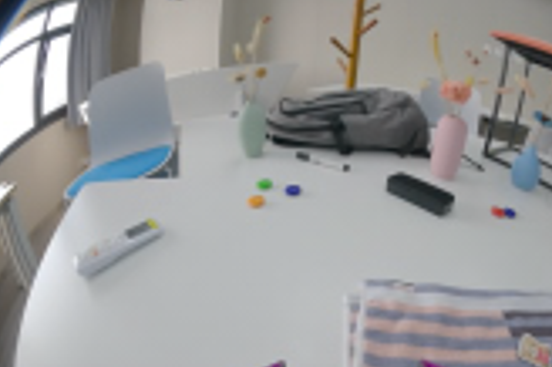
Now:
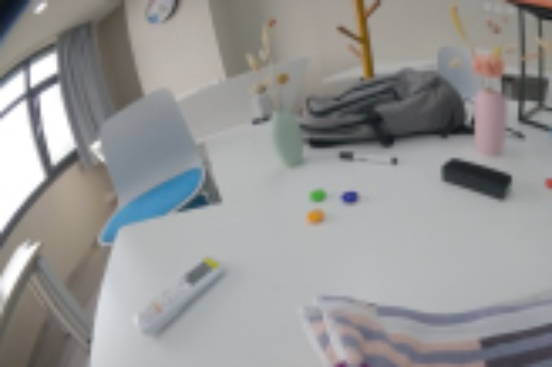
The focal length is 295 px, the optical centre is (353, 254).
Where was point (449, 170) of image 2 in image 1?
[394, 181]
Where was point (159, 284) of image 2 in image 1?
[104, 236]
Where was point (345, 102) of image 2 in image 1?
[314, 107]
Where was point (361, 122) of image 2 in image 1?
[325, 128]
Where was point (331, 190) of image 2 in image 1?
[278, 181]
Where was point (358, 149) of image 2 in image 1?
[316, 153]
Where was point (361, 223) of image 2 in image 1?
[297, 214]
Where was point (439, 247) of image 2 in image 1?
[364, 245]
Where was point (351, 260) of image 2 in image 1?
[277, 243]
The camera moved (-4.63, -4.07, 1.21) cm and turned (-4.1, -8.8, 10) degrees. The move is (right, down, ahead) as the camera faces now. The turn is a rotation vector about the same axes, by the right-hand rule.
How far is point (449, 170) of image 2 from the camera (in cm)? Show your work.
Same point in image 1: (394, 181)
Lens distortion: too large to triangulate
Depth ≈ 51.4 cm
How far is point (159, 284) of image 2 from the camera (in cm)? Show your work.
Same point in image 1: (104, 236)
Lens distortion: too large to triangulate
Depth ≈ 42.8 cm
